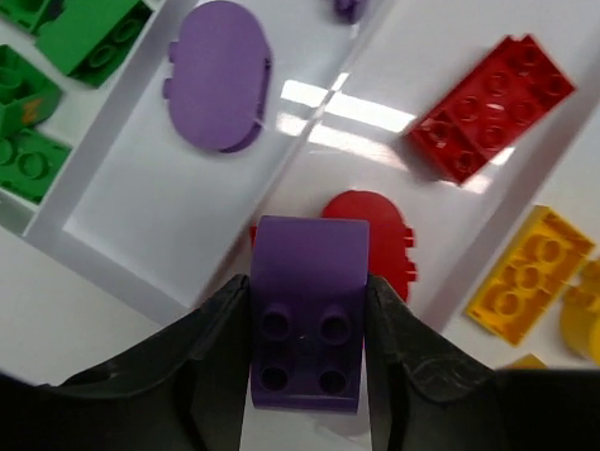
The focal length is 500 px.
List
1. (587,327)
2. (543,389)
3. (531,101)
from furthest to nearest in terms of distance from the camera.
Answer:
(587,327) → (531,101) → (543,389)

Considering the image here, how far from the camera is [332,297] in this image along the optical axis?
13.4cm

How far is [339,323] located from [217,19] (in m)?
0.144

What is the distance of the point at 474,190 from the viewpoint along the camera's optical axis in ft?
0.815

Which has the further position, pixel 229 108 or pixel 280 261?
pixel 229 108

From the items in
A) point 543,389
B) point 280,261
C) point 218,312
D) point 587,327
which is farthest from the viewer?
point 587,327

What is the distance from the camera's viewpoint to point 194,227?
25.5cm

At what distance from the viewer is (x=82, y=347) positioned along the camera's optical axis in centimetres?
26.7

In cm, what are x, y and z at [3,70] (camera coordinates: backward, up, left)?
(-23.0, 7.0, 13.3)

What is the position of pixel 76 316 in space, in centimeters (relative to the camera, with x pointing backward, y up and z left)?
(-26.6, -4.8, 11.7)

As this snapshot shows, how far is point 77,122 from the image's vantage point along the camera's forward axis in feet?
0.826

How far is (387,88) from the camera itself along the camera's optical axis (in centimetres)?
24.5

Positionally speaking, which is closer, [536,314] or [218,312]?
[218,312]

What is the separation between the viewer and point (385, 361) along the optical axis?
8.5cm

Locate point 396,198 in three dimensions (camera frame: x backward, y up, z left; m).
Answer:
(-0.250, 0.014, -0.049)

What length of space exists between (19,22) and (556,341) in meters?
0.305

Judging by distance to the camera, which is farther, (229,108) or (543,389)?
(229,108)

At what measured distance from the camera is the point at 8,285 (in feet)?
0.870

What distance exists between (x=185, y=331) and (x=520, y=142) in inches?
8.17

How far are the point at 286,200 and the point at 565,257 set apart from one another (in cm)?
14.0

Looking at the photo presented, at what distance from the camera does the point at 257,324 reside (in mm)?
137

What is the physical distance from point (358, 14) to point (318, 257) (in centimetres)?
14.4

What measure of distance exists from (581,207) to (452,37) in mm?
109
